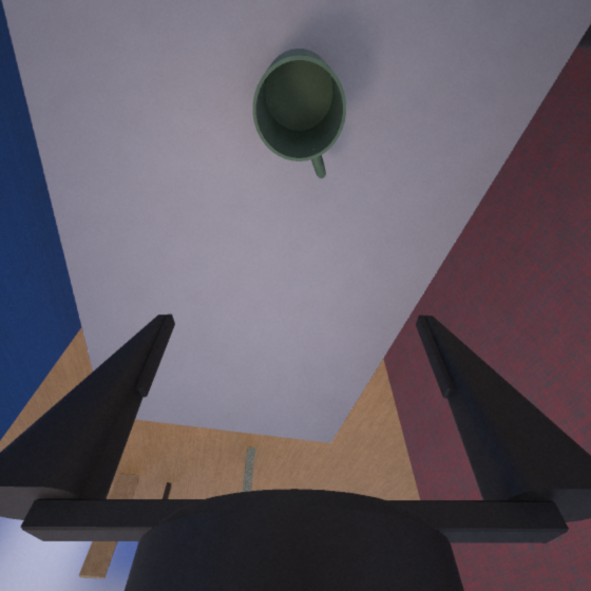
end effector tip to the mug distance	0.35 meters
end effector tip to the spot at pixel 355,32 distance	0.37 meters
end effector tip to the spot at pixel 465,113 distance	0.41 meters
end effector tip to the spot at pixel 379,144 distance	0.37 meters
